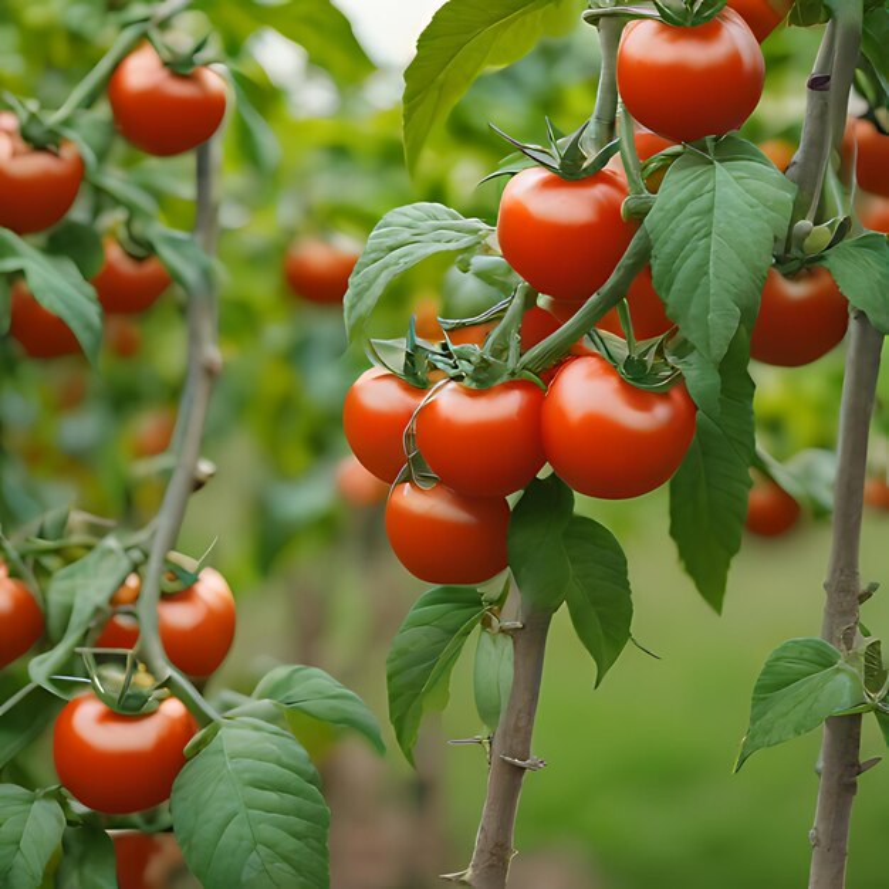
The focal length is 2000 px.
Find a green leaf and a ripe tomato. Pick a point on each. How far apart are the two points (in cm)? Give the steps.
Green leaf: at (716, 482), depth ≈ 91.6 cm
Ripe tomato: at (614, 431), depth ≈ 81.7 cm
Difference across the image ≈ 6.0 cm
Depth difference = 91.6 − 81.7 = 9.9 cm
Straight-line distance = √(difference across the image² + depth difference²) = √(6.0² + 9.9²) = 11.6 cm
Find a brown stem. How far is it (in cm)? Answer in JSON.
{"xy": [509, 754], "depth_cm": 86.6}
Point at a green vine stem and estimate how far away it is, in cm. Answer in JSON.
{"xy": [188, 440], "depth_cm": 116.4}
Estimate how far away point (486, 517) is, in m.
0.877
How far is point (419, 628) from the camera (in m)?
0.910
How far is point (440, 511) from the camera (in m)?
0.872
